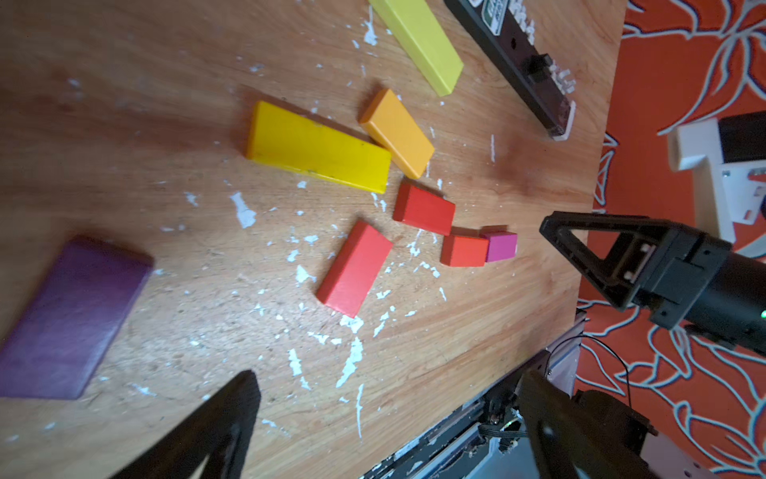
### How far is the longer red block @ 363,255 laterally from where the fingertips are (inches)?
About 0.7in left, I think.

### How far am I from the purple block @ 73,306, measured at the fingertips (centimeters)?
Distance is 13.1cm.

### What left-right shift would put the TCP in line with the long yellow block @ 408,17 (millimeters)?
Estimate: 15mm right.

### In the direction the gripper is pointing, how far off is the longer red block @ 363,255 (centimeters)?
About 10.3cm along the axis.

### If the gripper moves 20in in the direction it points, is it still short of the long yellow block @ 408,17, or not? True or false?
False.

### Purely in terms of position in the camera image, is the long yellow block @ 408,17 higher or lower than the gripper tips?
In the camera image, the long yellow block @ 408,17 appears higher than the gripper tips.

